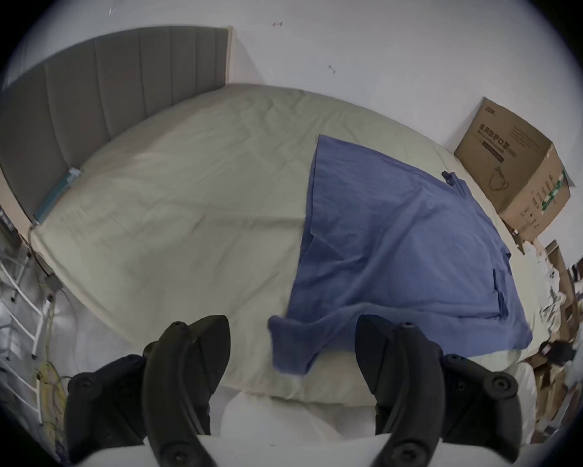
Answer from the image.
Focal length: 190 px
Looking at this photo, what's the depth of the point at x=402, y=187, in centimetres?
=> 34.3cm
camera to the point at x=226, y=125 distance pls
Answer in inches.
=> 15.5in
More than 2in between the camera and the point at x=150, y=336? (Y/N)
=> Y
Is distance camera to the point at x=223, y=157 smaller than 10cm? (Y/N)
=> N
